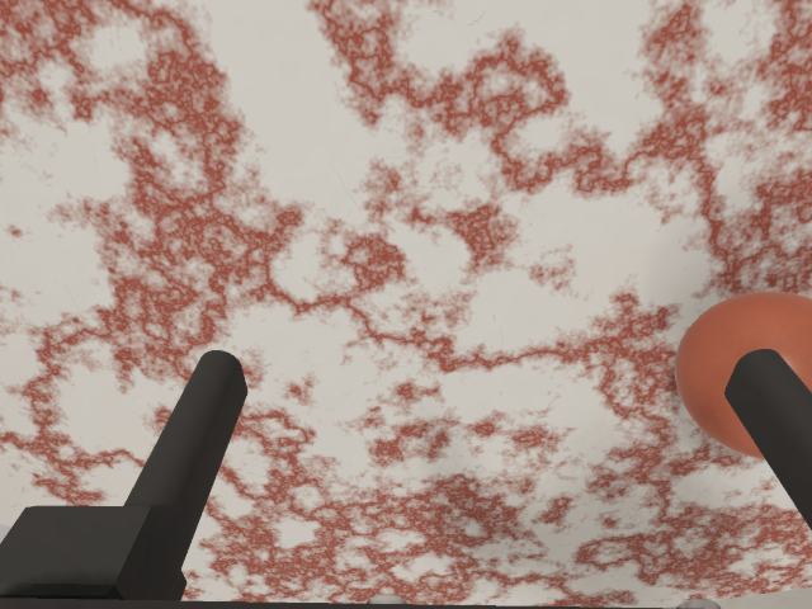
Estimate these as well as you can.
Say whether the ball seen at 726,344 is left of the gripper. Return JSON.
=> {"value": false}
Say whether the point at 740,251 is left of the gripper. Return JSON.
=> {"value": false}
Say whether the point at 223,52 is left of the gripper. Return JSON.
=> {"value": true}
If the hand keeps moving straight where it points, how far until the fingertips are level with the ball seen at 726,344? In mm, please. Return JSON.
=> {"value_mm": 69}
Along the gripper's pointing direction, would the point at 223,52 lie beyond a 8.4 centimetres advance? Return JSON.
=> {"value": true}
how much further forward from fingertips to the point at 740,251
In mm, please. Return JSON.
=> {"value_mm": 111}
